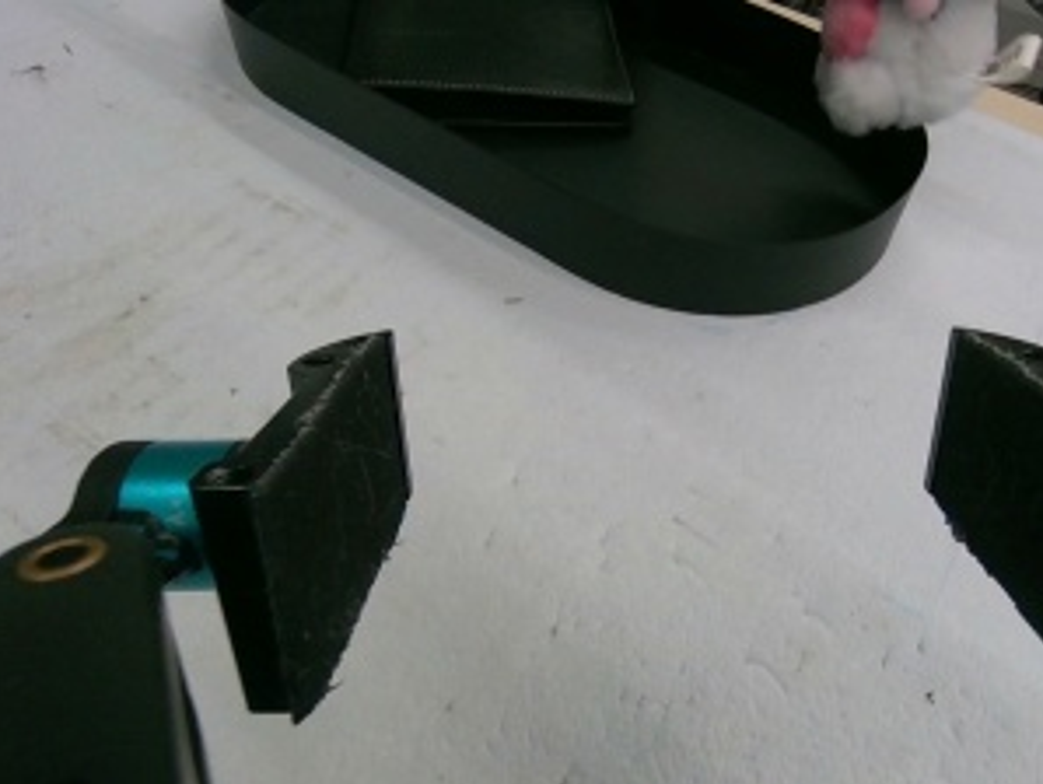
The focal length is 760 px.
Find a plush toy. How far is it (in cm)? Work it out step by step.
Position in the image: (904, 47)
Edge pixels: (817, 66), (985, 66)
Span in pixels = 985 − 817 = 168 px
Physical span ≈ 5.4 cm
Distance = focal length × physical span / span in pixels = 760 × 5.4 / 168 = 24.4 cm
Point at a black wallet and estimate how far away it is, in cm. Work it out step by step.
Position in the image: (488, 61)
Edge pixels: (344, 63), (624, 63)
Span in pixels = 624 − 344 = 280 px
Physical span ≈ 11.0 cm
Distance = focal length × physical span / span in pixels = 760 × 11.0 / 280 = 29.9 cm
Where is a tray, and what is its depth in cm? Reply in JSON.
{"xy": [719, 211], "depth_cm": 27.8}
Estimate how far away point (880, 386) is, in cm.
23.2
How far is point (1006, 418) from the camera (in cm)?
9.6
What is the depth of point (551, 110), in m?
0.291
